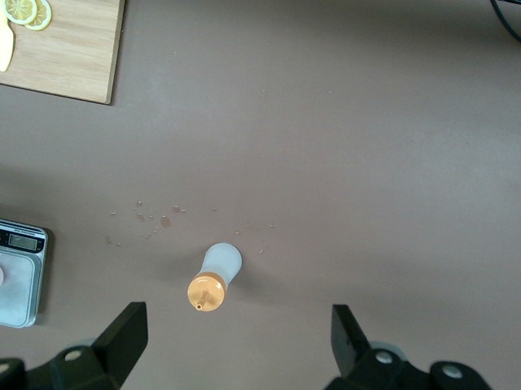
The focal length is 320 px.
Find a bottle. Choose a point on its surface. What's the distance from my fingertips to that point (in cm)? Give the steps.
Where the fingertips would meet: pixel (241, 310), depth: about 16.4 cm
Bottle: pixel (223, 260), depth: about 53.6 cm
Ahead = object depth - fingertip depth = 53.6 - 16.4 = 37.2 cm
Right of the fingertips: about -5.6 cm
Down from the fingertips: about 4.9 cm
Total distance = sqrt(ahead^2 + right^2 + down^2) = sqrt(37.2^2 + (-5.6)^2 + 4.9^2) = 37.9 cm
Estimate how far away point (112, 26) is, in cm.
55.9
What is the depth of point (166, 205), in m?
0.602
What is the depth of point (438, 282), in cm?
59.2
